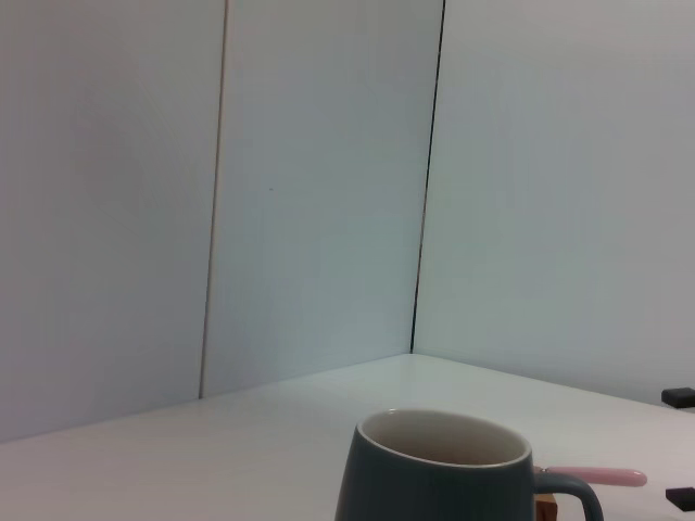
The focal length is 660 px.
**Question:** Is the point at (317, 62) nearer the camera than the point at (17, 124), or is it the reverse?
**Answer:** the point at (17, 124)

**Question:** What's the depth of the point at (200, 162) in this frame?
**Answer:** 23.9 inches

**Question:** How far back from the lens is the point at (162, 63)?
**Answer:** 22.0 inches

**Question:** Please tell me whether the point at (693, 292) or the point at (247, 398) is farther from the camera.
**Answer:** the point at (693, 292)

